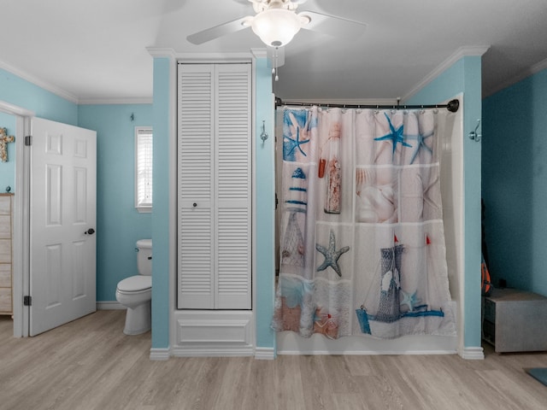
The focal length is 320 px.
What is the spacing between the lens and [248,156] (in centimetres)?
256

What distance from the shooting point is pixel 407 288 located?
8.33 ft

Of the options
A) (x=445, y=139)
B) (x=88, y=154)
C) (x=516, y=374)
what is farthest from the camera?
(x=88, y=154)

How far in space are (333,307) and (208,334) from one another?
1009mm

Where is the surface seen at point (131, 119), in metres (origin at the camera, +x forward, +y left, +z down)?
(3.71, 1.63, -0.98)

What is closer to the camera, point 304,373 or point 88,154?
point 304,373

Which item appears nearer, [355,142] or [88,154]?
[355,142]

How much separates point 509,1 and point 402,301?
6.90 ft

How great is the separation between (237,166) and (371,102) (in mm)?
2111

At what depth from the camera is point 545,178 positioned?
2.80 m

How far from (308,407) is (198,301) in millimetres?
1118

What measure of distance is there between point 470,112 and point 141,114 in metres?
3.29

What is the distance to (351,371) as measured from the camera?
7.71 ft

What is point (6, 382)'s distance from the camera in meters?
2.20

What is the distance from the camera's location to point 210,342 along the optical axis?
2.56 metres

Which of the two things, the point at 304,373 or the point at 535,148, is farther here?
the point at 535,148

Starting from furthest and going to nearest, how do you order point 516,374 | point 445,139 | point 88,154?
1. point 88,154
2. point 445,139
3. point 516,374

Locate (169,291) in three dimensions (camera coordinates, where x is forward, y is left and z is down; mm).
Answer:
(2539, 813, 680)

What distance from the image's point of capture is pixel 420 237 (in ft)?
8.27

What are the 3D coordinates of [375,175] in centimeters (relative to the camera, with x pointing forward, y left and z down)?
(252, -79, -23)

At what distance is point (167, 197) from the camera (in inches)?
99.7

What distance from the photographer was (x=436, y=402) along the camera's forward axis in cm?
198

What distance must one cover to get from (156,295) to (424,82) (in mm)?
3109
